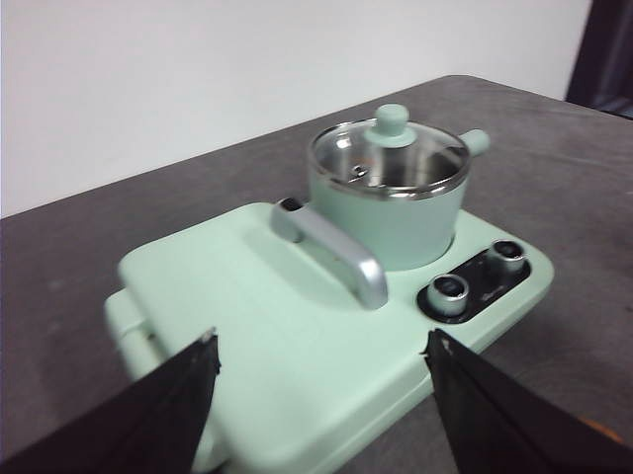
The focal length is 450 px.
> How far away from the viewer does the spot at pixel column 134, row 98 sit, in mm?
around 663 mm
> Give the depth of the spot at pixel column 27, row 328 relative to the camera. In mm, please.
around 456 mm
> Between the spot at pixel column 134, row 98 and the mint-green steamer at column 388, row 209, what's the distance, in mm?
around 469 mm
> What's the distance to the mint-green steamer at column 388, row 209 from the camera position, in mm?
around 389 mm
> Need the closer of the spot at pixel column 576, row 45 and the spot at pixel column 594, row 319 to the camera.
the spot at pixel column 594, row 319
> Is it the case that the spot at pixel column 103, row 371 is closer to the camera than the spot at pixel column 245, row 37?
yes
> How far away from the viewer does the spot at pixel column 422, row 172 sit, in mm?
around 437 mm
